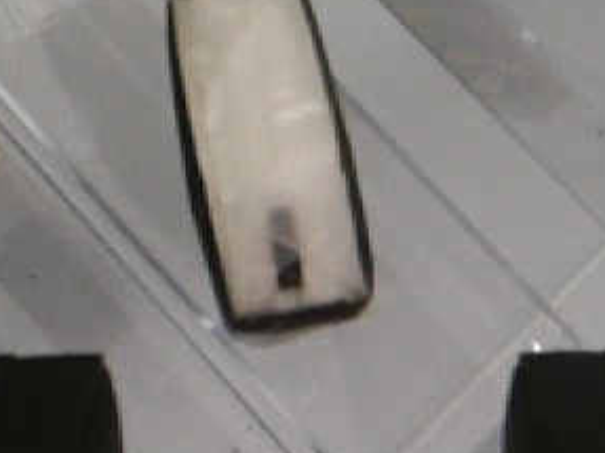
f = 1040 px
Query: Would you say the point at <365, 68> lies more than 540 millimeters from where the camera is?
Result: No.
Query: Please report the distance between the lens and the point at <138, 34>. I need it in mm. Digits only.
Result: 316
Query: How much is the distance from the point at <365, 68> to the point at <481, 243> (mm)? Digits only.
Result: 65
Query: Give the 3D distance separating the point at <123, 108> and the point at <515, 209>. I need it in mm. Digits only.
Result: 123
Query: Could you tell me how far apart the point at <224, 380> and the point at <138, 34> really are (mm)? Digits only.
Result: 108
